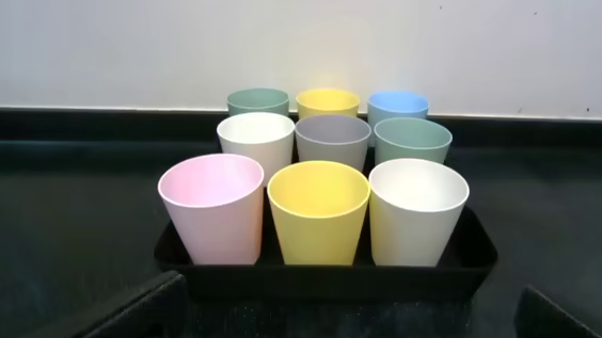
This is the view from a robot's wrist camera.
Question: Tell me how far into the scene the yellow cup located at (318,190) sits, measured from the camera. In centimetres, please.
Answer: 29.5 cm.

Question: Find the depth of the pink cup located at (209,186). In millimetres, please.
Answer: 295 mm.

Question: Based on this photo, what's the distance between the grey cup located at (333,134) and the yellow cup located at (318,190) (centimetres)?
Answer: 10.7 cm.

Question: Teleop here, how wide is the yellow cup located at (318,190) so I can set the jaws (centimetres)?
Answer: 6.5 cm.

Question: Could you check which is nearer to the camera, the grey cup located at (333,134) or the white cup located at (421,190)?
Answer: The white cup.

